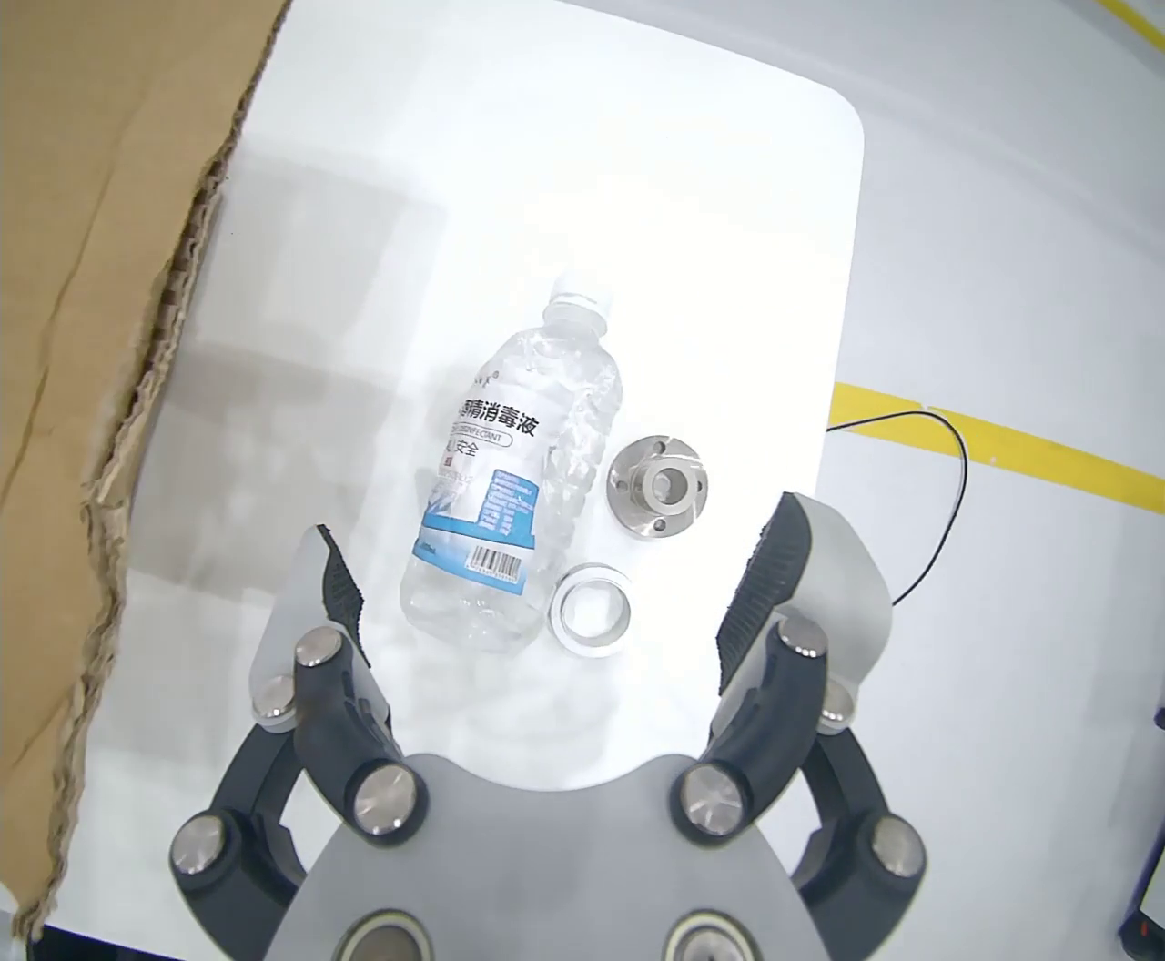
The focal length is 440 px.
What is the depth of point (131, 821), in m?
0.220
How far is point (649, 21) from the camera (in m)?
0.870
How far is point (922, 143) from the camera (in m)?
0.965
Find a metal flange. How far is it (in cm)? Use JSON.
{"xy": [658, 487], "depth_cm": 24.8}
